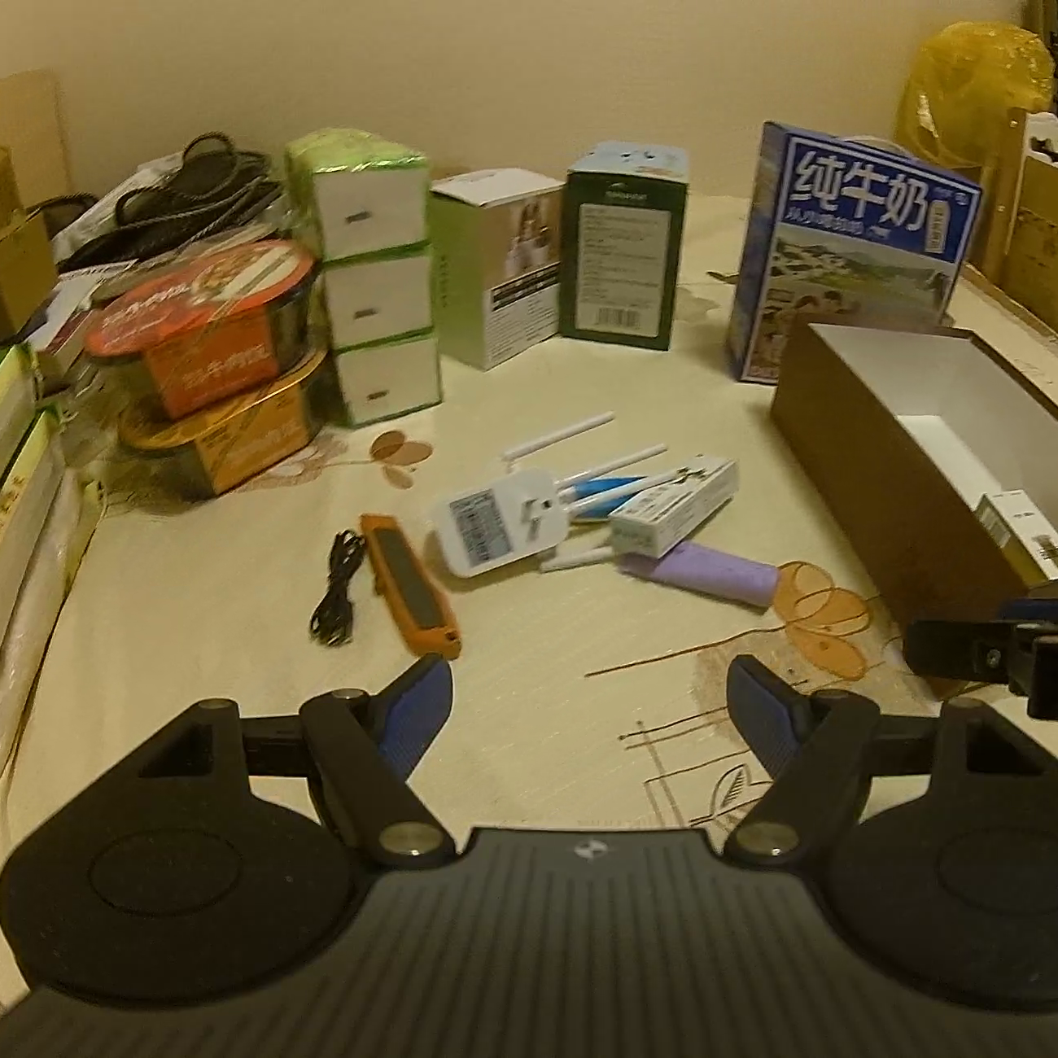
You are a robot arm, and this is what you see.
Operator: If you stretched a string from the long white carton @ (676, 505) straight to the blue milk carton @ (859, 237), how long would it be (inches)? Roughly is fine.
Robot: Looks like 14in.
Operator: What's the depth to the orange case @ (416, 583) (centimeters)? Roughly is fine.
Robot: I'd say 39cm.
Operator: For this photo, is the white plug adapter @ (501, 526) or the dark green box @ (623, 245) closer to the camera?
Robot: The white plug adapter, by the look of it.
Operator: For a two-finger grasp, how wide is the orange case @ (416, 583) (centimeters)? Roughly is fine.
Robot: That'd be about 3cm.
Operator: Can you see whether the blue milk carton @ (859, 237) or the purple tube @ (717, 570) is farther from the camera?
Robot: The more distant is the blue milk carton.
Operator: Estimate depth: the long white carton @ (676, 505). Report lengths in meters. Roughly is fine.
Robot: 0.42m or so.
